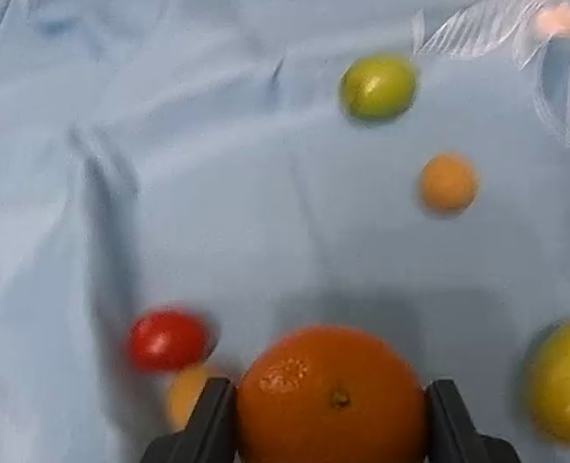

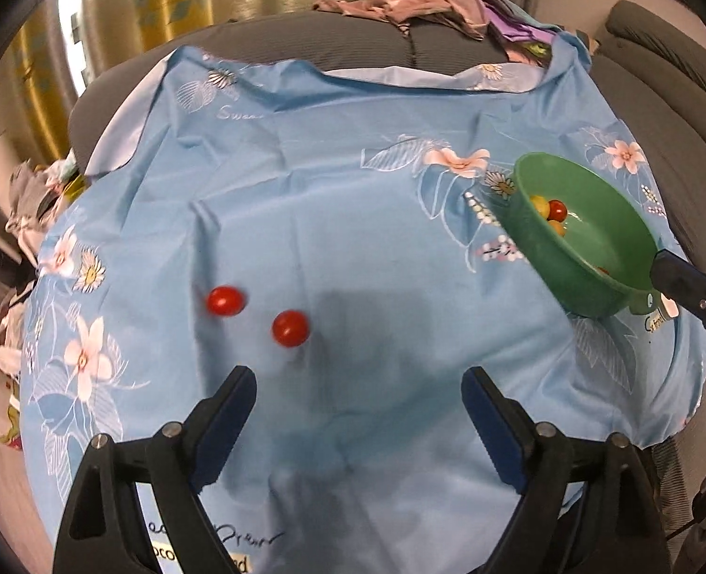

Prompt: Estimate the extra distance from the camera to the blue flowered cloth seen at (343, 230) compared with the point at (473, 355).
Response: 8 cm

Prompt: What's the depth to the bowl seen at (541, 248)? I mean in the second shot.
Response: 20 cm

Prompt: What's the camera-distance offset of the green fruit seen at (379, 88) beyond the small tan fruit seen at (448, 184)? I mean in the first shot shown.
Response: 4 cm

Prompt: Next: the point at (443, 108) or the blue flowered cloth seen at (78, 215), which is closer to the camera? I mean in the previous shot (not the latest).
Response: the blue flowered cloth seen at (78, 215)

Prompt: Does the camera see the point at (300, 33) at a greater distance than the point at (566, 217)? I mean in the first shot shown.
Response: yes

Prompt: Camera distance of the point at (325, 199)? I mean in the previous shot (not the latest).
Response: 24 cm

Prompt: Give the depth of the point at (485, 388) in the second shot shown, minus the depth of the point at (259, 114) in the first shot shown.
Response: -19 cm

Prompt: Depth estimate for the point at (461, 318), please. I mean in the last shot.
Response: 23 cm

